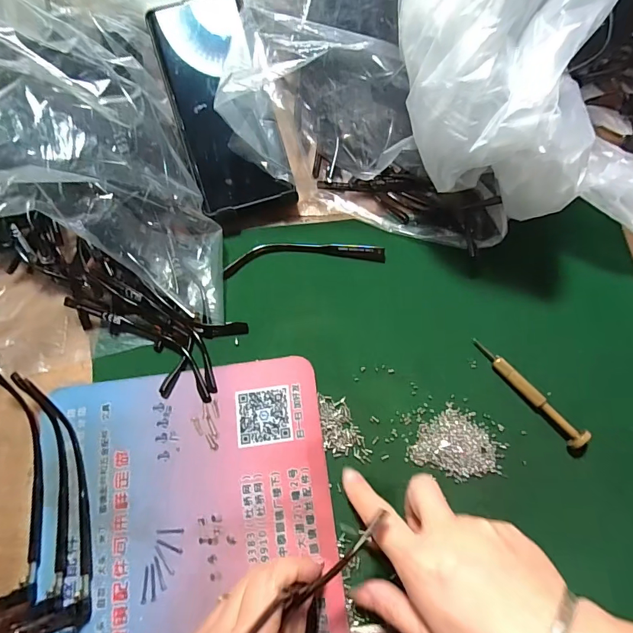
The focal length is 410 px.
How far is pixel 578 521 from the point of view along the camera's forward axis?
10.49 inches

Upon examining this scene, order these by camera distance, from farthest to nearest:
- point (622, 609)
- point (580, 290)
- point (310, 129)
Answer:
point (310, 129) > point (580, 290) > point (622, 609)

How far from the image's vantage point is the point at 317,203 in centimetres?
34.8

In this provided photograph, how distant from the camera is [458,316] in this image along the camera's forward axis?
1.021ft

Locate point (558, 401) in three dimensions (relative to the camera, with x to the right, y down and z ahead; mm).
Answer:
(172, 60, 291)

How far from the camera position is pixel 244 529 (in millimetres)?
269

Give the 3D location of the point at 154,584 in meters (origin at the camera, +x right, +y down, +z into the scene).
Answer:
(-0.103, 0.171, 0.261)

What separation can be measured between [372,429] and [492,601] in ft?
0.391

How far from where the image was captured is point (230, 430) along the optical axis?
289 mm

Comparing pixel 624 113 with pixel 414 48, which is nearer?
pixel 414 48

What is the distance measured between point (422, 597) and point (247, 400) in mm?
158

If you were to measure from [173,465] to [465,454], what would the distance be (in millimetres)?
201

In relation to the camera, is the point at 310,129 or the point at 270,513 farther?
the point at 310,129

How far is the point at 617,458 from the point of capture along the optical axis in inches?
10.86

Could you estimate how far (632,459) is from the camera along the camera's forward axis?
275 millimetres

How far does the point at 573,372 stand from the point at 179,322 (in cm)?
29.2

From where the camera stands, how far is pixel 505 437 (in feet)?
0.935

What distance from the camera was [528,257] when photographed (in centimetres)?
32.1

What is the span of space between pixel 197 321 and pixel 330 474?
0.488ft

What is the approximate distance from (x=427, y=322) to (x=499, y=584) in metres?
0.167

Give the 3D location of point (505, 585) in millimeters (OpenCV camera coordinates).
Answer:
(90, 128, 196)

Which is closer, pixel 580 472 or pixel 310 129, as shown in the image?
pixel 580 472

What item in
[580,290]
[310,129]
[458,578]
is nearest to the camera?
[458,578]
